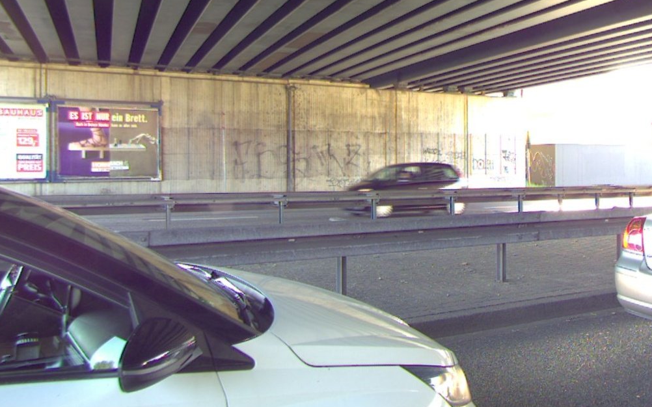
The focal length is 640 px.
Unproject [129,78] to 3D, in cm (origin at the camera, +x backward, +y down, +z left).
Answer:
(-2452, -457, 742)

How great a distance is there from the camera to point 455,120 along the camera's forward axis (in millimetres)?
31689

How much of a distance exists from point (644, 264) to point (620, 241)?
358 mm

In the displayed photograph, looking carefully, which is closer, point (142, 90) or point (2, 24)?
point (2, 24)

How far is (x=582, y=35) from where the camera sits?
19.8 metres

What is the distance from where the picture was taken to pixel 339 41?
884 inches

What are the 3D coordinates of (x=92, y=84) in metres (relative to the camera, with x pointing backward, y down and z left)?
(-23.96, -4.23, 8.57)

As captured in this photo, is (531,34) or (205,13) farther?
(531,34)

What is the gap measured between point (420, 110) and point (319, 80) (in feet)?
18.3

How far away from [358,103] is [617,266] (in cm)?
2474

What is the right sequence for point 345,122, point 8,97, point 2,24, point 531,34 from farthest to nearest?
point 345,122 → point 8,97 → point 531,34 → point 2,24

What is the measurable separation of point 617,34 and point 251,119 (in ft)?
47.4

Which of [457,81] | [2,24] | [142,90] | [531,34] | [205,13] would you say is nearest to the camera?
[205,13]

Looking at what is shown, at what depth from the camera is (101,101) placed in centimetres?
2408

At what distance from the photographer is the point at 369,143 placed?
2947 cm

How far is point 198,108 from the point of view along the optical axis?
25808mm

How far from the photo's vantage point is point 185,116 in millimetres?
25568

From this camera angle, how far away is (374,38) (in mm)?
21784

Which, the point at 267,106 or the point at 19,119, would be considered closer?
the point at 19,119

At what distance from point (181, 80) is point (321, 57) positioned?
5647 mm

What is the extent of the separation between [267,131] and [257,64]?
2786 millimetres

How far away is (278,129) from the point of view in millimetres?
27391

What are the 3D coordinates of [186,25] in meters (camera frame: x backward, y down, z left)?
(-18.50, -4.96, 4.02)
